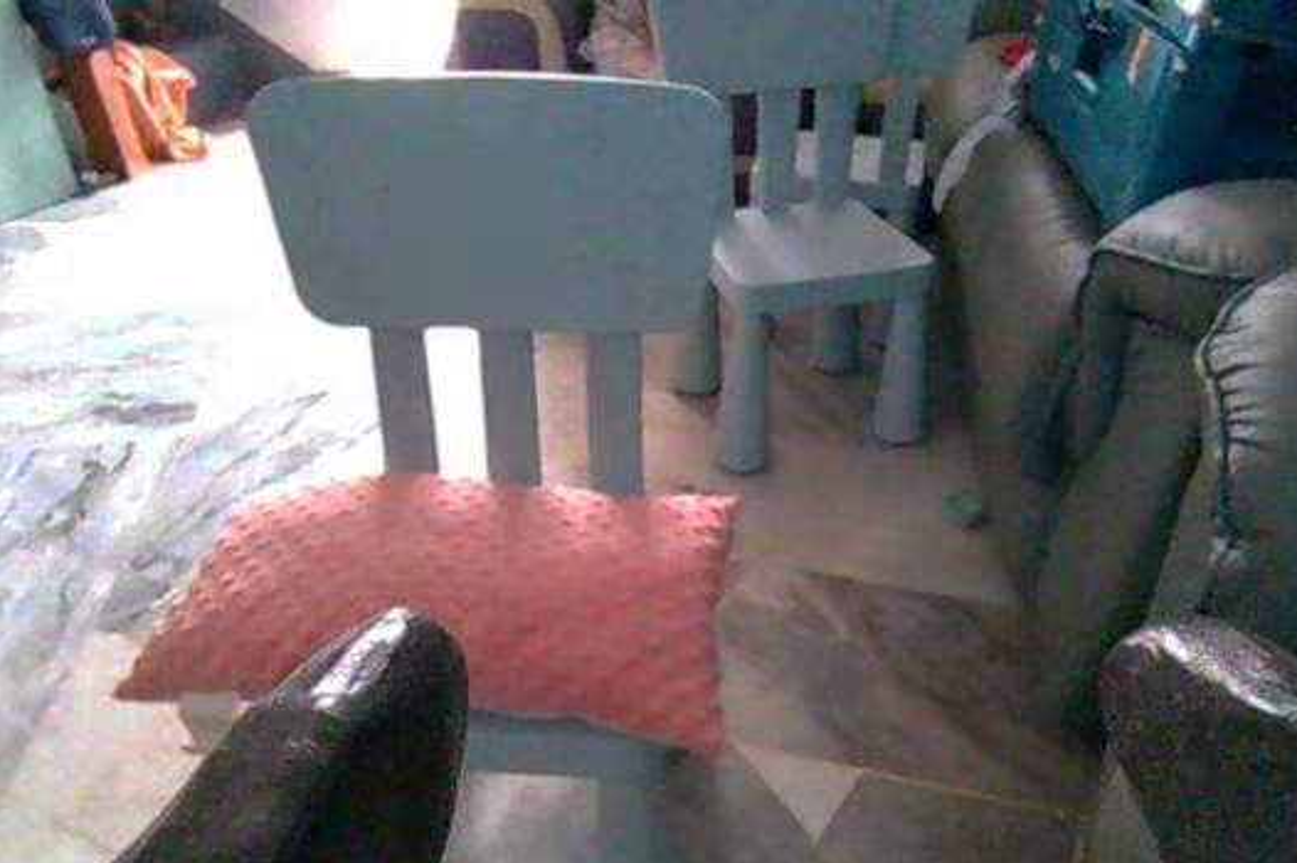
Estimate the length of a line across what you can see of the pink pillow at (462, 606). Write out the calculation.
Physical size ~ 39.7 cm
Edges: (188, 588), (714, 624)
Size in the image = sqrt((714 - 188)**2 + (624 - 588)**2) = 527 px
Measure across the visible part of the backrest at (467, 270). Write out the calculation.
Physical size ~ 33.5 cm
Edges: (286, 252), (698, 293)
Size in the image = sqrt((698 - 286)**2 + (293 - 252)**2) = 414 px
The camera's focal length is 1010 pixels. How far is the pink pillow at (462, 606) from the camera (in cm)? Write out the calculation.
Depth = focal length * physical size / size in the image = 1010 * 39.7 / 527 = 76.1 cm
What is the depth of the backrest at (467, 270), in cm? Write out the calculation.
Depth = focal length * physical size / size in the image = 1010 * 33.5 / 414 = 81.7 cm
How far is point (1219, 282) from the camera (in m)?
0.692
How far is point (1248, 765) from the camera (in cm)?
7.8
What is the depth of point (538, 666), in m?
0.678
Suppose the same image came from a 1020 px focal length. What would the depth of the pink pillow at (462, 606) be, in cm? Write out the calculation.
Depth = focal length * physical size / size in the image = 1020 * 39.7 / 527 = 76.8 cm
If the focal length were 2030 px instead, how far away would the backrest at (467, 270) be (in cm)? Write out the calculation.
Depth = focal length * physical size / size in the image = 2030 * 33.5 / 414 = 164.3 cm
